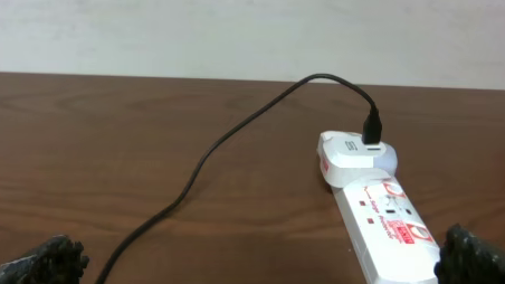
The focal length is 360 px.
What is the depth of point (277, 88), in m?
0.605
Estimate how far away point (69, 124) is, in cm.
48.1
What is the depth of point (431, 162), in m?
0.436
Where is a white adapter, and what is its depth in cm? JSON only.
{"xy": [396, 247], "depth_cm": 28.6}
